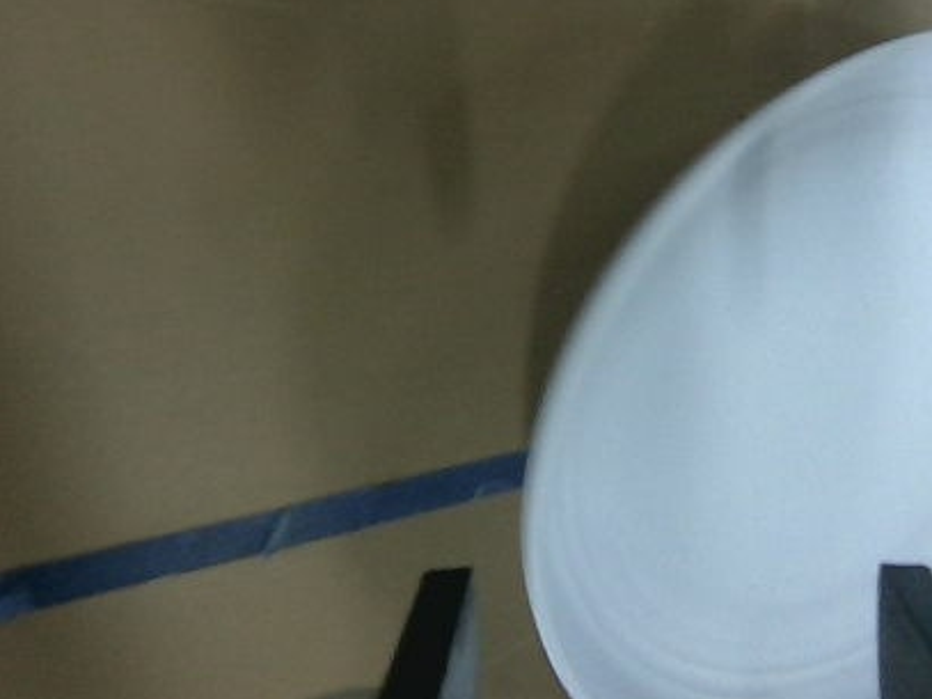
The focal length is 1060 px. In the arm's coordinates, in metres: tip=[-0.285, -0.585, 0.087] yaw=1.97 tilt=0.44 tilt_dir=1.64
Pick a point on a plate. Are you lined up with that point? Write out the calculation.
Plate: at (859, 397)
Spot straight below the gripper: (488, 413)
Error right in the image ≈ 0.102 m
Error up in the image ≈ -0.015 m
Image right, in the arm's axes = (cos(yaw), sin(yaw)) = (cos(1.97), sin(1.97)) = (-0.389, 0.921)
Image up, in the arm's axes = (-sin(yaw), cos(yaw)) = (-0.921, -0.389)
Move = error right × image right + error up × image up = 0.102 × (-0.389, 0.921) + (-0.015) × (-0.921, -0.389) = (-0.026, 0.100) m
Goal = tip + move = (-0.285, -0.585) + (-0.026, 0.100) = (-0.311, -0.485) m
Length of the move = √((-0.026)² + 0.100²) = 0.103 m
Lined up (within 0.02 m)? 0.103 ≥ 0.02, so no
